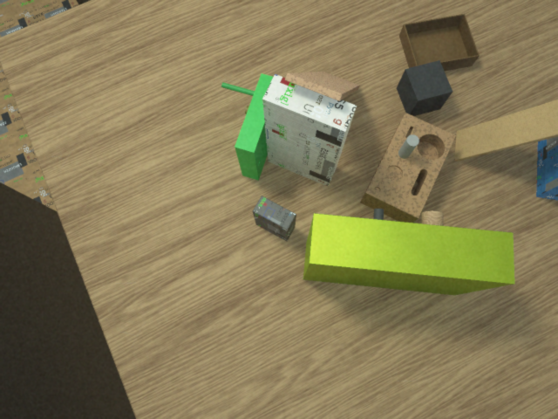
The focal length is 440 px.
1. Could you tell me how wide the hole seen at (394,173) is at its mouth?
2.3 cm
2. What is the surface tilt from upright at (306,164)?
0 deg
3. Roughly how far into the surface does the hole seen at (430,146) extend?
2.6 cm
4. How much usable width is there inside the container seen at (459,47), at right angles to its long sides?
7.1 cm
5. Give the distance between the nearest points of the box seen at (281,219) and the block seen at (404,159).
9.9 cm
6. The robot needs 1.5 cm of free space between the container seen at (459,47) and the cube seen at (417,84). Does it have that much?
no
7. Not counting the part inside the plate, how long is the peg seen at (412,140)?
4.3 cm
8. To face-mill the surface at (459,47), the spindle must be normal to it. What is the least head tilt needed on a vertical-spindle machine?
1 deg
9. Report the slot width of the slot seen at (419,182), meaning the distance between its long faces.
1.0 cm
